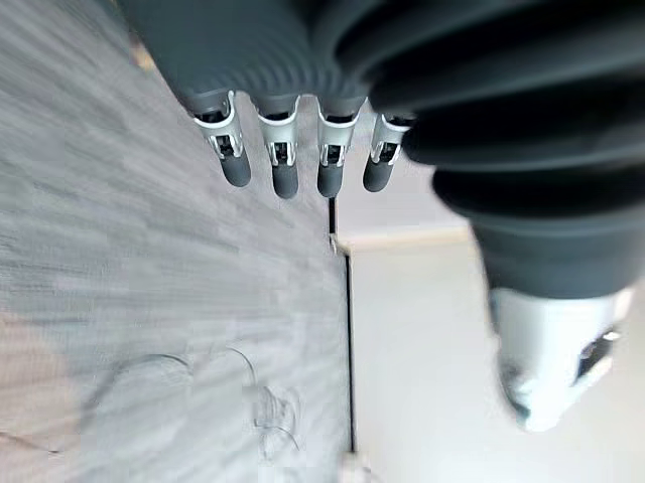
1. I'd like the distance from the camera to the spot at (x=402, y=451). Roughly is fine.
189 centimeters.
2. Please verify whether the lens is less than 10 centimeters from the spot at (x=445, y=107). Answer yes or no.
Yes.
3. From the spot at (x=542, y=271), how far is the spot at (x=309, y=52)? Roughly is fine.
11 centimeters.
